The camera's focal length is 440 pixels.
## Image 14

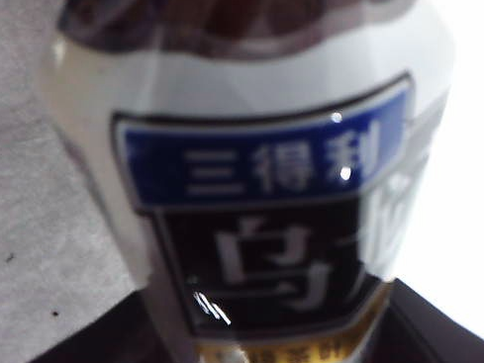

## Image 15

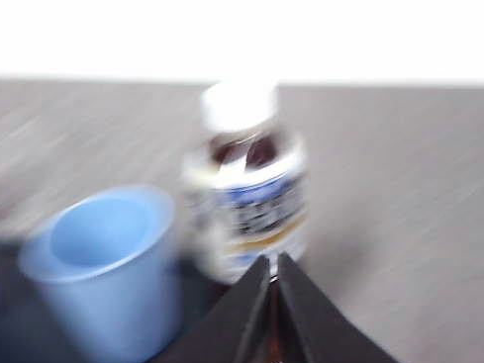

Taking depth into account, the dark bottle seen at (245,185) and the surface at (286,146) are 3.3 cm apart.
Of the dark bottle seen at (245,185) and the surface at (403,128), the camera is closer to the dark bottle seen at (245,185).
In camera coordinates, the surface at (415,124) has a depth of 57.0 cm.
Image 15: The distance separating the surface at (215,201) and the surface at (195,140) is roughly 36.1 cm.
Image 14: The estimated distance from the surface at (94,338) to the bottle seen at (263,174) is 4.2 cm.
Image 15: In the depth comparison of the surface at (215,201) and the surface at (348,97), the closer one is the surface at (215,201).
